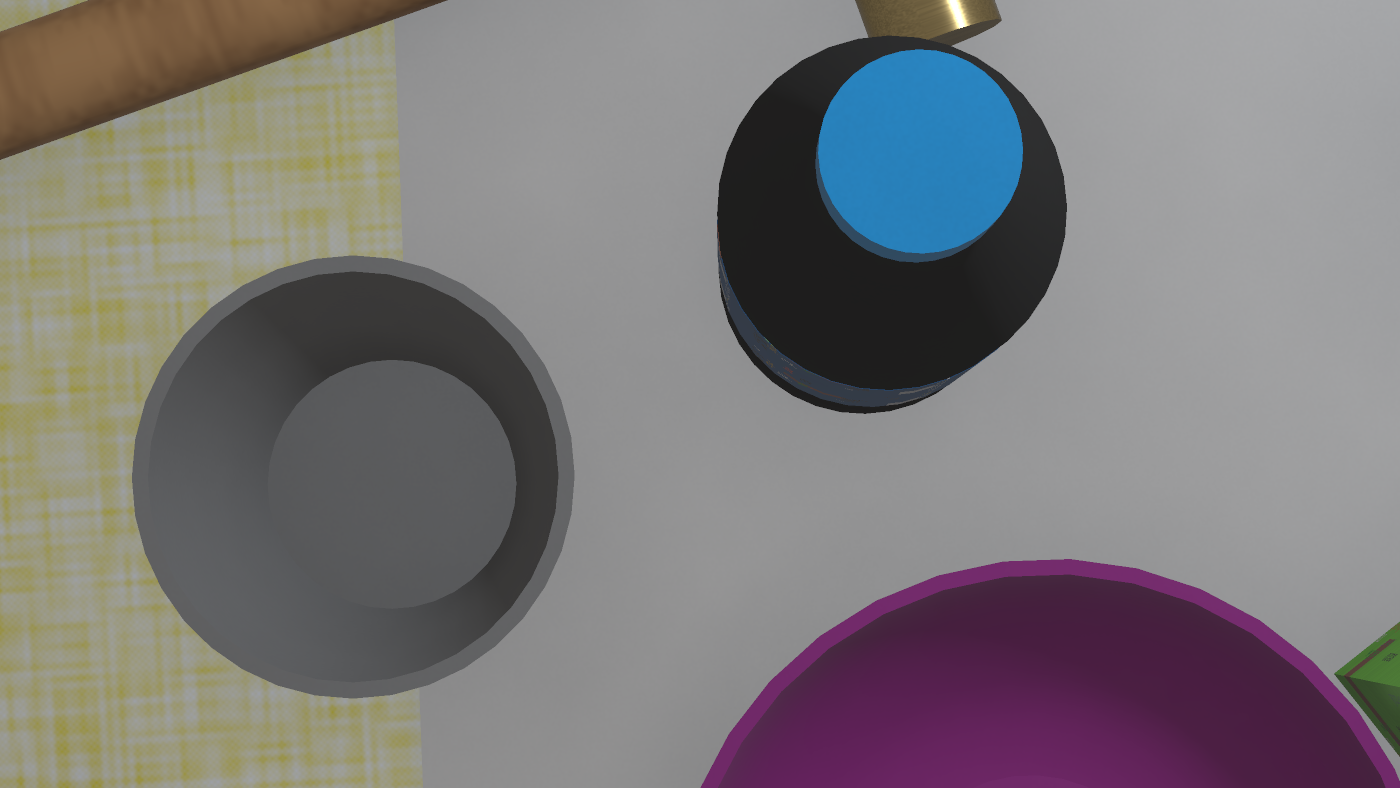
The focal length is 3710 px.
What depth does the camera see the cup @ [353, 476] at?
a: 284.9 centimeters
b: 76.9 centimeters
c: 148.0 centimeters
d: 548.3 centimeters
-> b
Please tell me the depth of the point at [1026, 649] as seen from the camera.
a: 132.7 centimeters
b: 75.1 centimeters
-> b
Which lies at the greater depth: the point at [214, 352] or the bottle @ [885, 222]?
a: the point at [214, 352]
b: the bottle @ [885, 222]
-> a
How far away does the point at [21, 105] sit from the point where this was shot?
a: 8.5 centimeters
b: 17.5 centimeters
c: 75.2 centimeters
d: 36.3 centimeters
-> c
